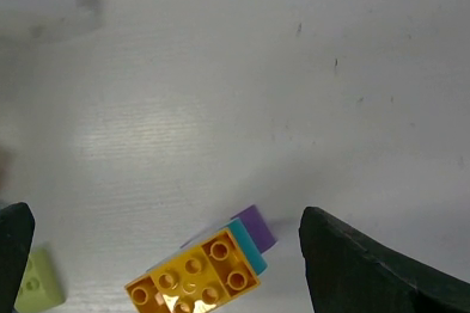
Would moving the lime green brick at pixel (40,295) rightward in the camera view bring it horizontally closer to the yellow brick at pixel (212,274)?
Answer: Yes
Dragging the mouse pointer from the lime green brick at pixel (40,295) to the yellow brick at pixel (212,274) in this image, which way would it move, right or left?
Answer: Right
